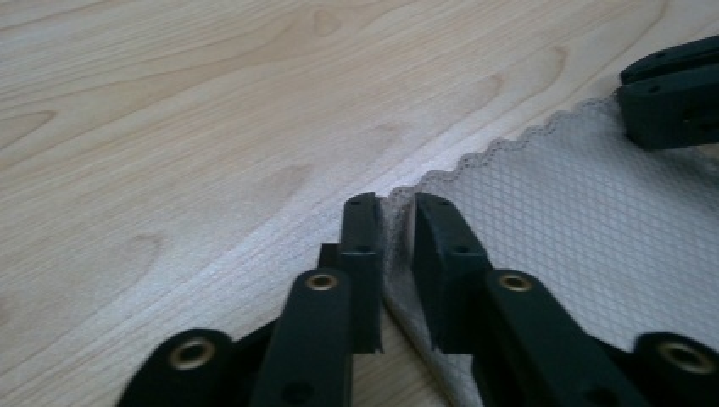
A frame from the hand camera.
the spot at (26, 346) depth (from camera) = 9.8 cm
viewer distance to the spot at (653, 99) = 11.6 cm
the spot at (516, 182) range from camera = 10.7 cm
